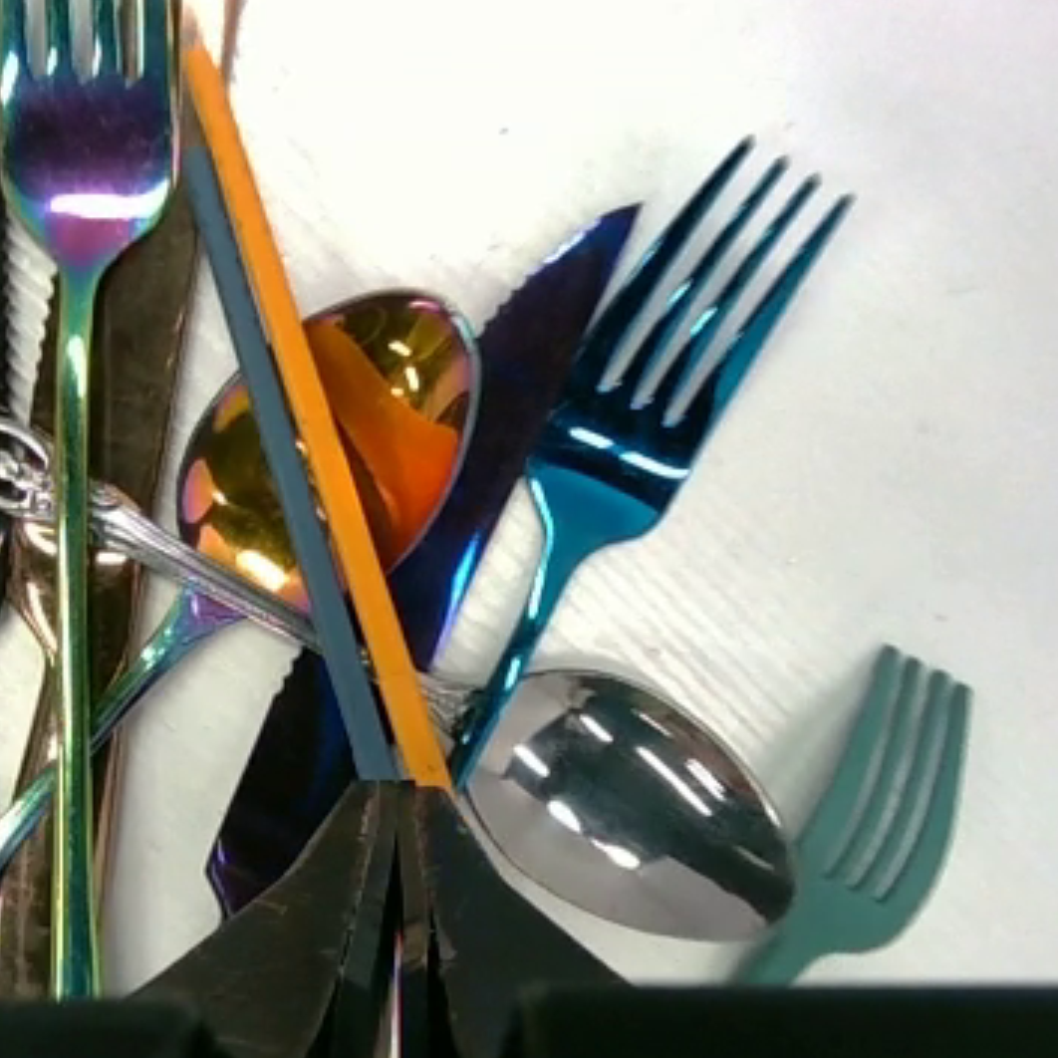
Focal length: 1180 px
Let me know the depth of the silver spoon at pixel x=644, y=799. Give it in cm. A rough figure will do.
17
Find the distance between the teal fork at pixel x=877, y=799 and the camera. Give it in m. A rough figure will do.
0.19
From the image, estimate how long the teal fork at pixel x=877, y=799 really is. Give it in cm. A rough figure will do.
5
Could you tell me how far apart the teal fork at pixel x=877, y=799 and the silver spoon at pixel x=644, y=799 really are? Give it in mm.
43
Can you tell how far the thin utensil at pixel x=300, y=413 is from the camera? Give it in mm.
160
